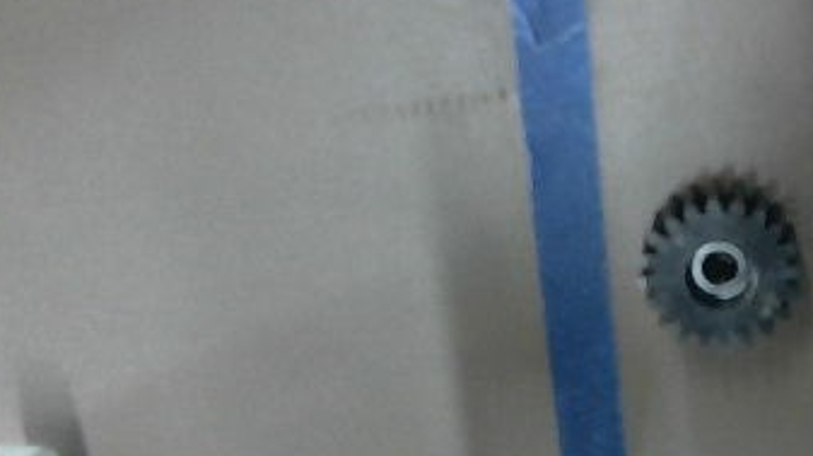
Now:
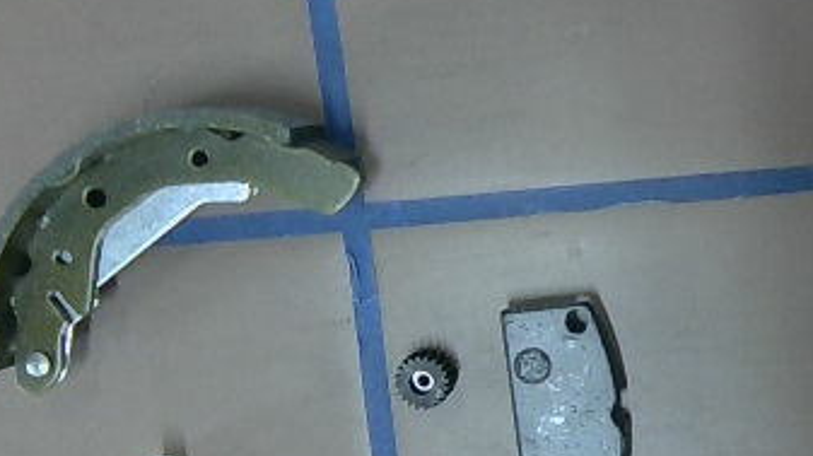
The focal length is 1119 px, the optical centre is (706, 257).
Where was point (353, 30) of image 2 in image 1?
out of view
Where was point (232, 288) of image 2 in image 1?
out of view
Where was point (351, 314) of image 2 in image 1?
[510, 79]
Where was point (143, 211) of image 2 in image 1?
out of view
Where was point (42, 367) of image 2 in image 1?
out of view
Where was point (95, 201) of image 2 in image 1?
out of view
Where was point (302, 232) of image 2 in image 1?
out of view
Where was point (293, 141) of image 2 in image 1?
out of view
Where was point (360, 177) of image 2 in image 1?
out of view
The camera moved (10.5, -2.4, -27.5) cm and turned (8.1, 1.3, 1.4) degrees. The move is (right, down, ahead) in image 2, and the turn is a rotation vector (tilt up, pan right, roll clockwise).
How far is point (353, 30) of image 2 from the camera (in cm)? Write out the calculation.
Same point in image 1: out of view, so can't triangulate
Estimated depth: about 41.0 cm
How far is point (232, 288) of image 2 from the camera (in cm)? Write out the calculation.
Same point in image 1: out of view, so can't triangulate
Estimated depth: about 42.7 cm
